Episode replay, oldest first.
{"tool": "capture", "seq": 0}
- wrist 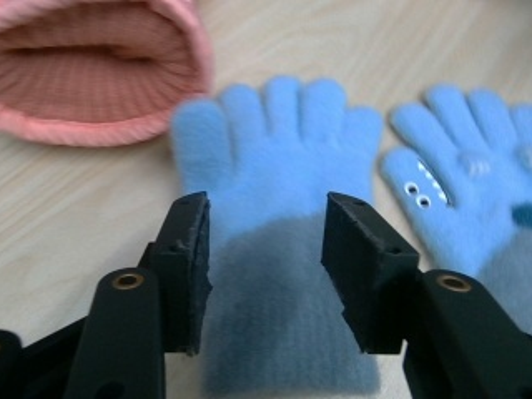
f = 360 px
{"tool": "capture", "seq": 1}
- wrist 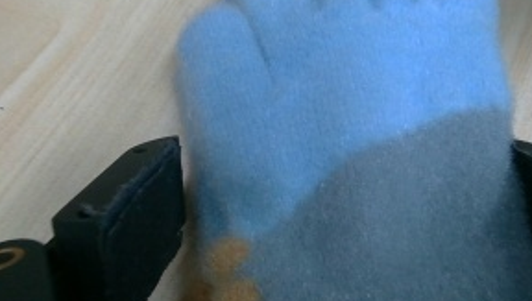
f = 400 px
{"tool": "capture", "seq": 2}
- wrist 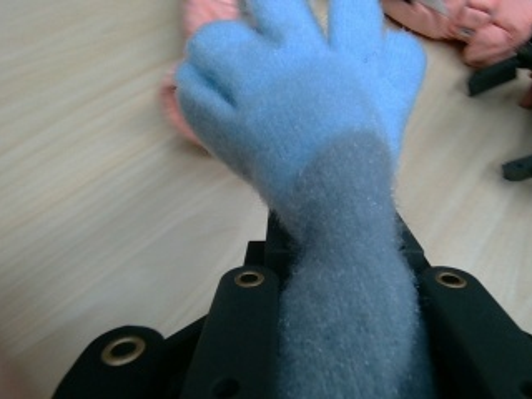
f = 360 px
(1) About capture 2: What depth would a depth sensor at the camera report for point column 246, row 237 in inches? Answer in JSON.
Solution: {"result_in": 8.7}
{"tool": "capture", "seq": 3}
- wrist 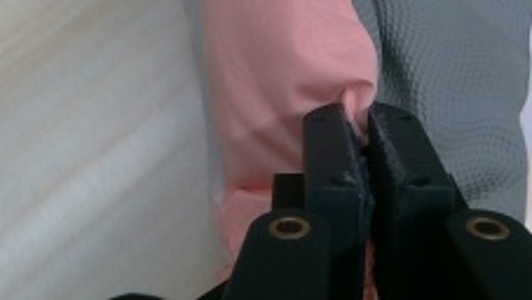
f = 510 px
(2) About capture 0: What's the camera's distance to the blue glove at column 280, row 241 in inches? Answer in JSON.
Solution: {"result_in": 5.0}
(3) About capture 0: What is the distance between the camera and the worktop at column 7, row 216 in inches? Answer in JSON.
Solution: {"result_in": 5.2}
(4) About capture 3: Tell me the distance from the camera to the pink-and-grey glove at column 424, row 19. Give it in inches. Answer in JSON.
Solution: {"result_in": 5.5}
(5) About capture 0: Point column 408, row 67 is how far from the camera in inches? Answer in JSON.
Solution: {"result_in": 7.7}
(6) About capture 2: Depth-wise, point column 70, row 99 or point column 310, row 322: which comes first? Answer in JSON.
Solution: {"result": "point column 310, row 322"}
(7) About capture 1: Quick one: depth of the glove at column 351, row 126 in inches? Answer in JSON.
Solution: {"result_in": 3.0}
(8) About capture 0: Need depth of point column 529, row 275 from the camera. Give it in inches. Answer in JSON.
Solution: {"result_in": 5.7}
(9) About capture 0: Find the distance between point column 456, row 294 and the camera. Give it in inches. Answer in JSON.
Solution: {"result_in": 2.7}
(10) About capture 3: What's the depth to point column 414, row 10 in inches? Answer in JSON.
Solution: {"result_in": 5.5}
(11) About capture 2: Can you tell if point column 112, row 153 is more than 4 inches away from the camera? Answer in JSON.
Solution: {"result": true}
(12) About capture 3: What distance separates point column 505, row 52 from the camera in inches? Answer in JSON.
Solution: {"result_in": 5.8}
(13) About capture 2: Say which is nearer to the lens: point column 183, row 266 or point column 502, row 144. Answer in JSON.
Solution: {"result": "point column 183, row 266"}
